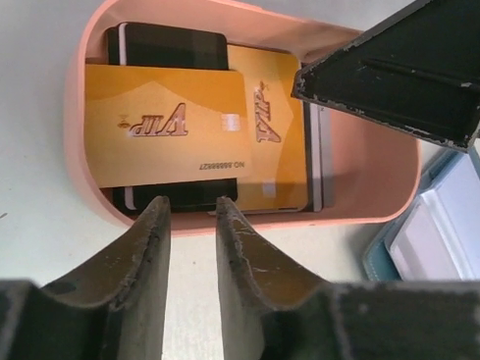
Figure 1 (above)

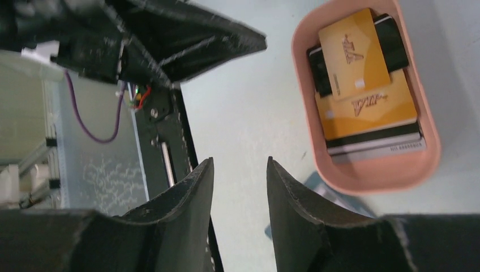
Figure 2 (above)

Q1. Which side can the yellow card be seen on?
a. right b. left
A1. a

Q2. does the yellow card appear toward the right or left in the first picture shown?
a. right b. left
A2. b

